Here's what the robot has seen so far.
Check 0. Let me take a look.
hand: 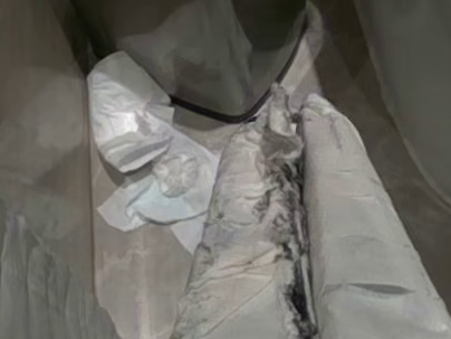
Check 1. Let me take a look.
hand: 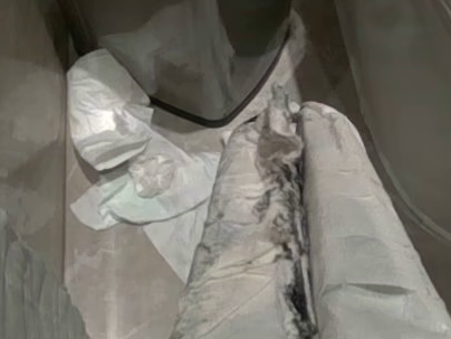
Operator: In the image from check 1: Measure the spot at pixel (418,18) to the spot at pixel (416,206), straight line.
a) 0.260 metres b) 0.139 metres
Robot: a
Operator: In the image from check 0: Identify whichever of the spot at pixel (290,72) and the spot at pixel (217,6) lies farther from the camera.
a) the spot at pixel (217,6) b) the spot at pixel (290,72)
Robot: b
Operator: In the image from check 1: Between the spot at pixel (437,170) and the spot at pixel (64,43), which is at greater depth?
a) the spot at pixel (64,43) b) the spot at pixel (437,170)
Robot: a
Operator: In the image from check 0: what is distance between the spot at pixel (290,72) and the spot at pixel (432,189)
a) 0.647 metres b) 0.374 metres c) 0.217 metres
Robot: c
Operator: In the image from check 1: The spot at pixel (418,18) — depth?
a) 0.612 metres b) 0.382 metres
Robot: a
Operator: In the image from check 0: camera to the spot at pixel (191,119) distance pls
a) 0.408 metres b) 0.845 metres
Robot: b
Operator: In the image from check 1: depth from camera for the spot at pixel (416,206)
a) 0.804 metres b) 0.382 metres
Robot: a
